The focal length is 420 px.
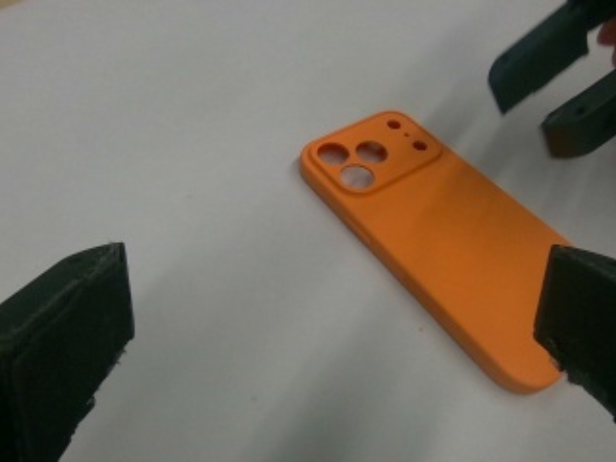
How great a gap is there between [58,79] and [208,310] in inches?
7.73

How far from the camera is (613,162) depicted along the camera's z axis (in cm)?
24.5

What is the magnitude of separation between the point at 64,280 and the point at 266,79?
23.0cm

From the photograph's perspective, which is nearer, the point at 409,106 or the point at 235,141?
the point at 235,141

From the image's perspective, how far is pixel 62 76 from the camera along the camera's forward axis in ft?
0.863

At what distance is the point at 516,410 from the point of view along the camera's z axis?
0.158m

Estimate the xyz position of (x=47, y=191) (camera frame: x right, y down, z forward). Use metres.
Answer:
(-0.132, -0.020, 0.206)

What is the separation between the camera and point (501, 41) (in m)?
0.320

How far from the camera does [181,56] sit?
283 mm

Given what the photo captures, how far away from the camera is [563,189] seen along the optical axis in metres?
0.229

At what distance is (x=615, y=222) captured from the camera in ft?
0.715

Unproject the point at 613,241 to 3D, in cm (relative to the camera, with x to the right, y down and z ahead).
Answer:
(15.2, 0.5, 21.0)

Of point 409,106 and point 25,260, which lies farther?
point 409,106

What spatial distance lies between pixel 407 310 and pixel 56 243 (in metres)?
0.160

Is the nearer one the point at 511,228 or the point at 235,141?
the point at 511,228

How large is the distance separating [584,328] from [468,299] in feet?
0.310

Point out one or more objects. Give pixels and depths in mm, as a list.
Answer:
- orange case [437,231]: 191 mm

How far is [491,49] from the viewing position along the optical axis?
313mm
